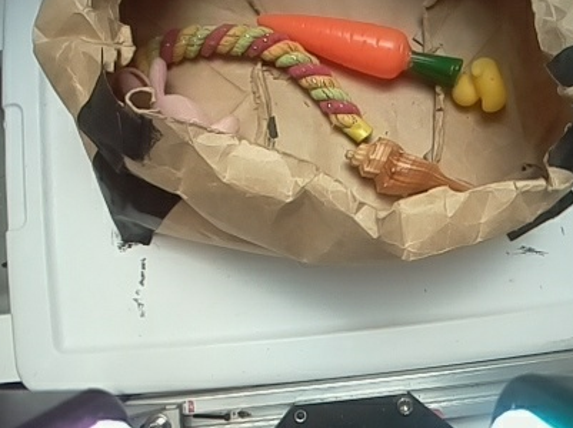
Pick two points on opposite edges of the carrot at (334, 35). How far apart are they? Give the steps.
True size ≈ 12.1 cm
Endpoints: (269, 14), (456, 76)
Size in the image = √((456 − 269)² + (76 − 14)²) = 197 px
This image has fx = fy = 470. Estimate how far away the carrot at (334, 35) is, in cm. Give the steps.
Distance = focal length × true size / size in the image = 470 × 12.1 / 197 = 28.9 cm
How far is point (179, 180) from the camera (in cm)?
19.5
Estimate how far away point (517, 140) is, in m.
0.29
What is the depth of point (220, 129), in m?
0.29
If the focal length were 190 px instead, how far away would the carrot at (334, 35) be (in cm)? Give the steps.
Distance = focal length × true size / size in the image = 190 × 12.1 / 197 = 11.7 cm
